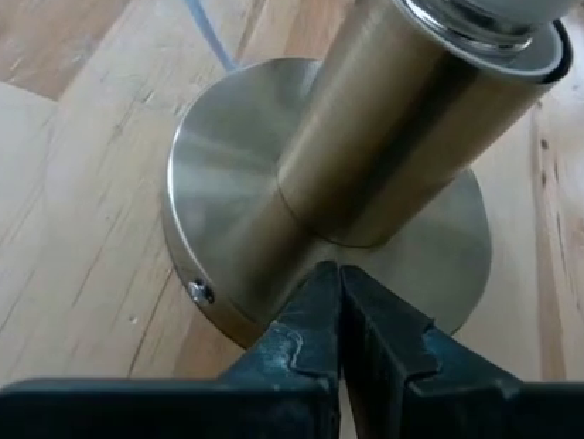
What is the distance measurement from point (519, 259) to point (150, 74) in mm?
144

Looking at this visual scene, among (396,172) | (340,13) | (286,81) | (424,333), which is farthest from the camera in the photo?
(340,13)

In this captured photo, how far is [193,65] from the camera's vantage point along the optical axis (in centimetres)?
15.8

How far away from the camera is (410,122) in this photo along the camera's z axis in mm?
89

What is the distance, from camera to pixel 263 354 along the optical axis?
0.213ft

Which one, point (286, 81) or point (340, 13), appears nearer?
point (286, 81)

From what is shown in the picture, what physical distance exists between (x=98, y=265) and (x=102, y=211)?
0.61 inches

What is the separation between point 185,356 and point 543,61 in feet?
0.332

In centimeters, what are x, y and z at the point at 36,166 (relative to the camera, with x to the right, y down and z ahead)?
(-7.0, -1.4, 12.5)

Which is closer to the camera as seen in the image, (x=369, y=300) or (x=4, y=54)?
(x=369, y=300)

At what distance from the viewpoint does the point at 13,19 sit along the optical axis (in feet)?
0.473

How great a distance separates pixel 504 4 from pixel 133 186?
102mm

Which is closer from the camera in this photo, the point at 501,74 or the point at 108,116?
the point at 501,74

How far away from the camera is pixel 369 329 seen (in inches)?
2.93

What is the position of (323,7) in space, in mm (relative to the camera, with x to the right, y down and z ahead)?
(14, -92, 196)

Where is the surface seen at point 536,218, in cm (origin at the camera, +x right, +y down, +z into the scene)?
(9.5, 0.0, 17.6)

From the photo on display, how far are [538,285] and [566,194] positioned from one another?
0.052m

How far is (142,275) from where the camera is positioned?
0.394ft

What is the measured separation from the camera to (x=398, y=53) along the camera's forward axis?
8.2 cm

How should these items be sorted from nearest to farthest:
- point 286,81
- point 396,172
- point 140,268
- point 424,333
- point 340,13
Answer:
point 424,333, point 396,172, point 140,268, point 286,81, point 340,13

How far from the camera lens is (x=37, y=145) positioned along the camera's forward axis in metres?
0.128

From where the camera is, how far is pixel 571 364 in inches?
5.87

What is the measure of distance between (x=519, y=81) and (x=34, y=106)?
12.7 centimetres
